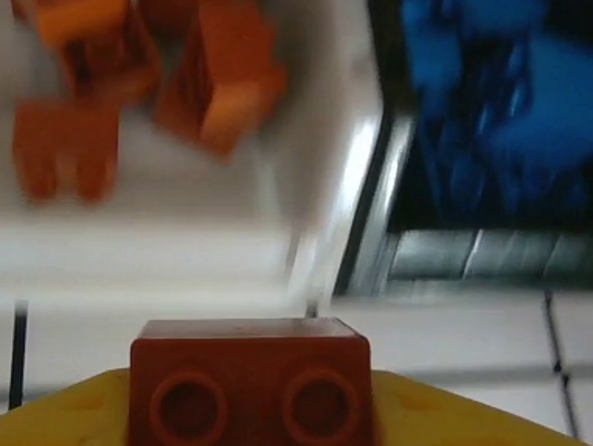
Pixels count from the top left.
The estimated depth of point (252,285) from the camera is 186 mm.
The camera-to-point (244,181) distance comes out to 230 mm.
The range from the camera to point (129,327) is 203 mm.
